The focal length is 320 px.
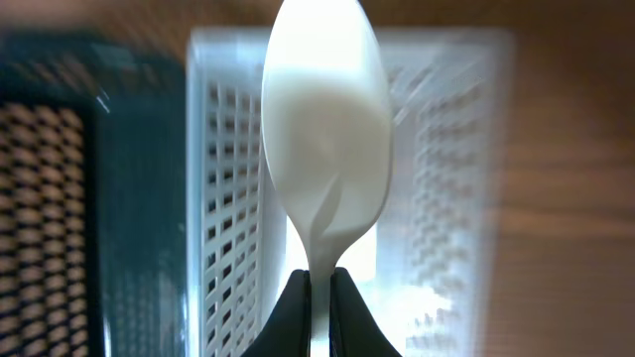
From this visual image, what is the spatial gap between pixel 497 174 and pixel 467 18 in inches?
3.88

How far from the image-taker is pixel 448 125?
0.205 meters

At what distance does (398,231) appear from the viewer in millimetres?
215

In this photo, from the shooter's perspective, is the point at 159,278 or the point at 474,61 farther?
the point at 159,278

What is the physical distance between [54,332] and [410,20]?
313mm

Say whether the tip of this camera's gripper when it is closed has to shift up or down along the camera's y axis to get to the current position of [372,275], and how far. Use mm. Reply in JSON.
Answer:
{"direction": "down", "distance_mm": 32}

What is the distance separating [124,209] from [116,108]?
7.4 centimetres

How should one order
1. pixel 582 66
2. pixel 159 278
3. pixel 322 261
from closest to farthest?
1. pixel 322 261
2. pixel 582 66
3. pixel 159 278

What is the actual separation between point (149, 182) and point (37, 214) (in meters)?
0.068

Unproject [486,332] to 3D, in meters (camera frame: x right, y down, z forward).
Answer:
(0.117, 0.106, 0.217)

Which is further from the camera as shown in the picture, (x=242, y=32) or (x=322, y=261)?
(x=242, y=32)

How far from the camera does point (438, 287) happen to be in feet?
0.713

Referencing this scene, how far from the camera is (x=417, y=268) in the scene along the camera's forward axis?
0.217 m

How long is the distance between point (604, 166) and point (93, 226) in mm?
349

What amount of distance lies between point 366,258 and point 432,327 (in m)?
0.067

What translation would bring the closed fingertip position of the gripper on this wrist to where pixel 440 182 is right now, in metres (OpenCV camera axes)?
(0.082, -0.031, 0.115)

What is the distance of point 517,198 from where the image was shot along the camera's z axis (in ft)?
0.672

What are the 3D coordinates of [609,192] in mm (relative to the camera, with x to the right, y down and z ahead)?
(183, 10, 198)

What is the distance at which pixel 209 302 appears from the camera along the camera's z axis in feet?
0.498

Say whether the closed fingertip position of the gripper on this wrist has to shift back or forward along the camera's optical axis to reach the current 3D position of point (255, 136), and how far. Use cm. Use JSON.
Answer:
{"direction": "forward", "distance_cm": 10.6}

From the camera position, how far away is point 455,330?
0.220m

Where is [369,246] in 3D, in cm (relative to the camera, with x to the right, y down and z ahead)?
(3.7, 4.7, 21.7)

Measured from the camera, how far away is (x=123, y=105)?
0.227 m

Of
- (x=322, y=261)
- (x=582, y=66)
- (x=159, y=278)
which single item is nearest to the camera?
(x=322, y=261)

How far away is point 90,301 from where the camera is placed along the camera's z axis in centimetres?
24.0

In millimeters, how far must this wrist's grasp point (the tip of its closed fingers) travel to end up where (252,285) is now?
124
